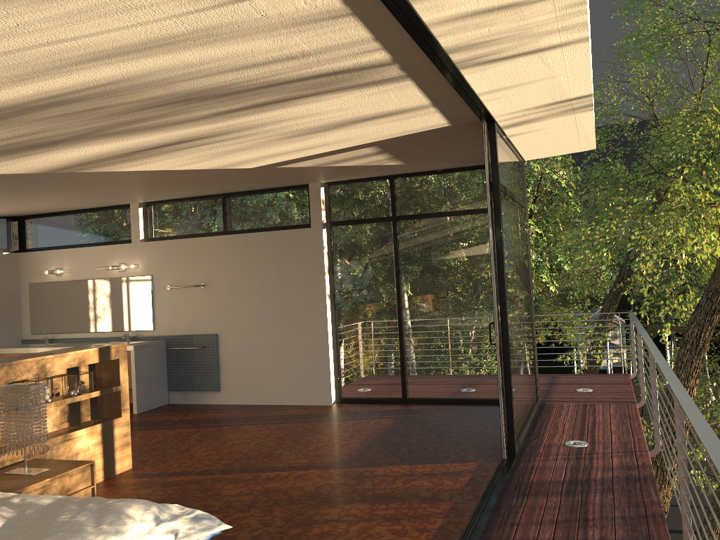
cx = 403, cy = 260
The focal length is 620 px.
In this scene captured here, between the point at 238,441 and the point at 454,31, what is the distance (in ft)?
13.3

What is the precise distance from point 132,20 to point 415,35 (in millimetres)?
1225

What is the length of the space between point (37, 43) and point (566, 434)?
14.6 feet

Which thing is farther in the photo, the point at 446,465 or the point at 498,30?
the point at 446,465

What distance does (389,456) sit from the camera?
4756 millimetres

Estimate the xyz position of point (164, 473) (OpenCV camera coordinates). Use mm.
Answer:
(-1792, 1592, 4648)

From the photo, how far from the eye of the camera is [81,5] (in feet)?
6.96

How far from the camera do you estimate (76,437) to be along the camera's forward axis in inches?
171

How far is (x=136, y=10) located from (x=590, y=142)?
504cm

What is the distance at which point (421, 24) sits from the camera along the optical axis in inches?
109

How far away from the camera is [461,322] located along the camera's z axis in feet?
21.4

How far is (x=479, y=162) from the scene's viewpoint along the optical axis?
20.1ft

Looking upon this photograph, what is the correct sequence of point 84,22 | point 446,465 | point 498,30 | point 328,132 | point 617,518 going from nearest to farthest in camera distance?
1. point 84,22
2. point 498,30
3. point 617,518
4. point 328,132
5. point 446,465

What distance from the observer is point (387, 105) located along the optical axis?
3831 mm

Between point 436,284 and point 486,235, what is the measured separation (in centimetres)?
73

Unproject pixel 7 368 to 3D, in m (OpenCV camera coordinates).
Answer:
(-2.48, 0.68, 3.89)

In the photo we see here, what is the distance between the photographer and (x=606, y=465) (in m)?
4.22

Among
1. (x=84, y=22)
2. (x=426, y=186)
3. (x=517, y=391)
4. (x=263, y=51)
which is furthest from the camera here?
(x=426, y=186)

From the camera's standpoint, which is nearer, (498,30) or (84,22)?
(84,22)

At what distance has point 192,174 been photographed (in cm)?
464

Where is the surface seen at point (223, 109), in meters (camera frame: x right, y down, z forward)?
(-0.96, -0.81, 3.33)

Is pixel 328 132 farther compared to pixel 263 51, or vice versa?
pixel 328 132

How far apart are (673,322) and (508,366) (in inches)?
1523
